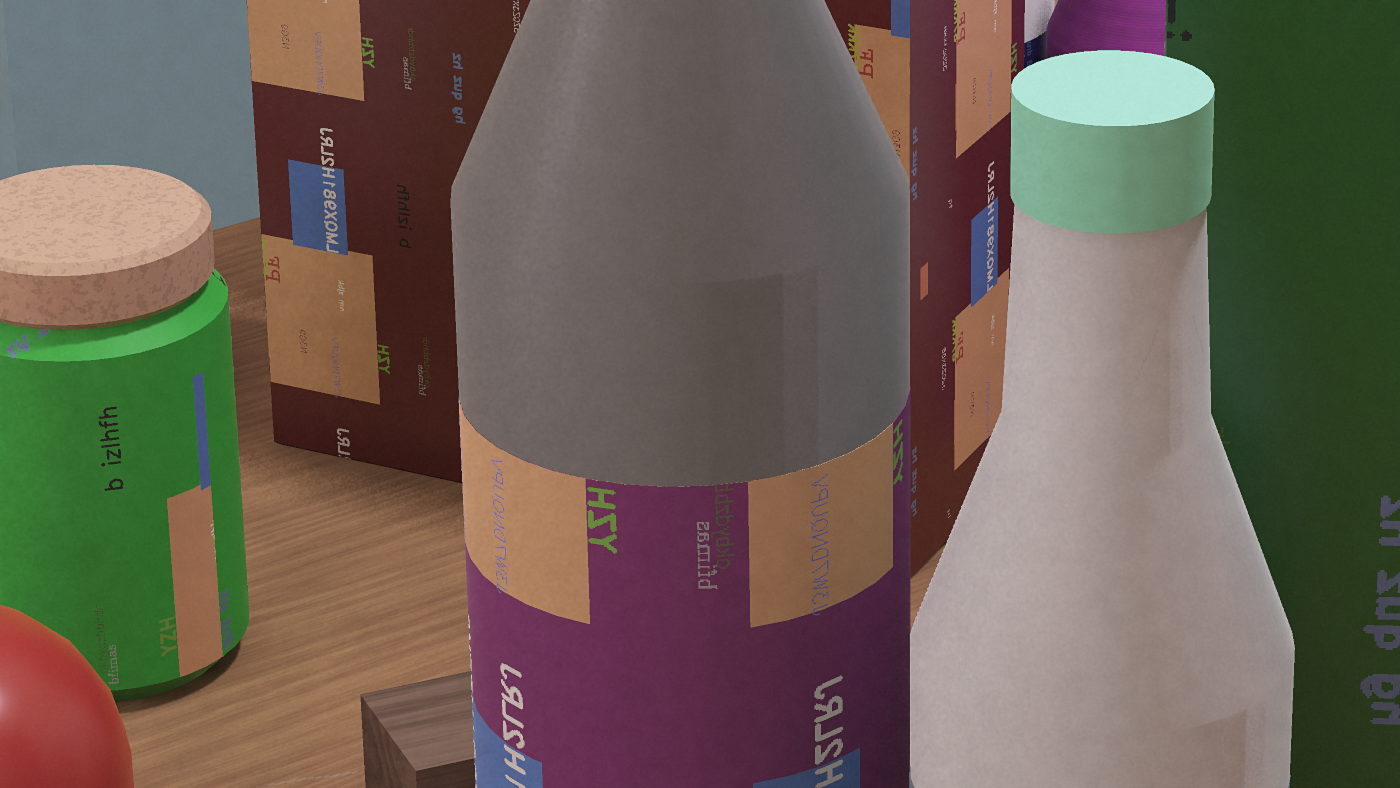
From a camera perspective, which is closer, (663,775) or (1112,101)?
(1112,101)

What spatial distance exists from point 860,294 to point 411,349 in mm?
341

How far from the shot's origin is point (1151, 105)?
2.322 ft

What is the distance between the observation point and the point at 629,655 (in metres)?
0.793

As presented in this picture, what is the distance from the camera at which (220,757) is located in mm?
1004

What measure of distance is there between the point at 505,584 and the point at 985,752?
104mm

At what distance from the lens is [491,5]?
3.474 ft

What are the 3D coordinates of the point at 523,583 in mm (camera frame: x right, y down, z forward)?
(-29, 31, 799)

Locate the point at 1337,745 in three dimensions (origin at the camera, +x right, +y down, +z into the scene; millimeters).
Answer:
(107, 59, 812)

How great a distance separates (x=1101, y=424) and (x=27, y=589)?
35.5 centimetres

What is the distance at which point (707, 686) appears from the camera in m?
0.795

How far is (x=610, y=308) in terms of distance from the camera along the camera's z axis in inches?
30.20

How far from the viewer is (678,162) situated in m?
0.763

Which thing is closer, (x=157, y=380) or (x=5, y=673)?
(x=5, y=673)

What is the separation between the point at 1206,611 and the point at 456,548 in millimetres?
381

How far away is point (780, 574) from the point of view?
2.590ft

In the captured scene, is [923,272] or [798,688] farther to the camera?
[923,272]

